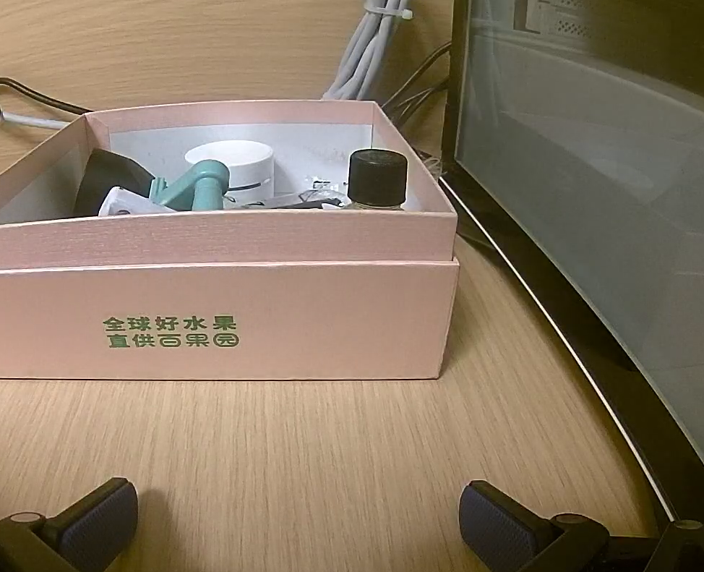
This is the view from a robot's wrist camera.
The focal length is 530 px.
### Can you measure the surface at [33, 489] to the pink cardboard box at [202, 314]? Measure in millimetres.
84 millimetres.

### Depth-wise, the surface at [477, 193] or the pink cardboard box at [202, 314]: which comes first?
The pink cardboard box at [202, 314].

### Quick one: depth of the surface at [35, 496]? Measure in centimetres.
14.1 centimetres.

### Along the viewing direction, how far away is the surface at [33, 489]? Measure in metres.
0.144 metres.

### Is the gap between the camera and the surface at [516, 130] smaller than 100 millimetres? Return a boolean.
False

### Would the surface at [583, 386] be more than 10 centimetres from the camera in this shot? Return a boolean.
True

